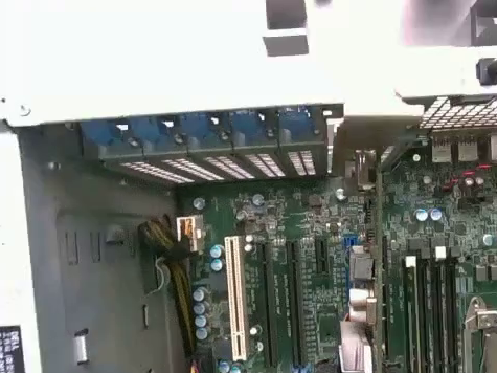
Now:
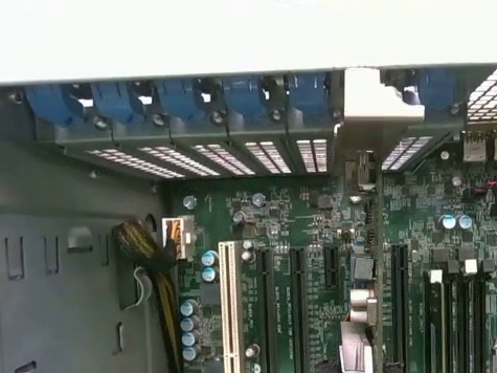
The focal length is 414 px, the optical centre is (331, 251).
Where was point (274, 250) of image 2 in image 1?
[272, 243]
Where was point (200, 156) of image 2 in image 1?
[209, 165]
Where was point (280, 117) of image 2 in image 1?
[273, 135]
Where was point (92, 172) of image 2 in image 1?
[122, 180]
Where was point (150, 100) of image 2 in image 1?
[172, 123]
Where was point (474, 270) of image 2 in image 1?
[443, 256]
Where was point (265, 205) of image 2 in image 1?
[263, 204]
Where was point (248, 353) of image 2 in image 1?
[252, 332]
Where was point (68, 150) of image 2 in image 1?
[107, 164]
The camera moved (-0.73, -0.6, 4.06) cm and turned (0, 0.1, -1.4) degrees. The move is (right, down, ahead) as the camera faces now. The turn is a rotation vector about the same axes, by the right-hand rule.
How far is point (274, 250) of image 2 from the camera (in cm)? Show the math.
Same point in image 1: (272, 243)
Lens distortion: small
Without the rotation = (272, 243) rotated by (0, -0.1, 1.4) degrees = (271, 242)
Disparity in y = 242 − 250 = -8 px, too small to triangulate
Estimated depth ≈ 25.2 cm
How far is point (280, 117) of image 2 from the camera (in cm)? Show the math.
Same point in image 1: (273, 135)
Lens distortion: small
Without the rotation = (273, 135) rotated by (0, -0.1, 1.4) degrees = (275, 134)
Disparity in y = 134 − 117 = 17 px
Pixels from centre = 134 − 251 = -117 px
Depth = (focal length × move down − pixels from centre × move ahead) ÷ disparity = (414 × (-0.6) − (-117) × 4.06) ÷ 17 = (-248.4 − (-475.02)) ÷ 17 = 226.62 ÷ 17 = 13.3 cm
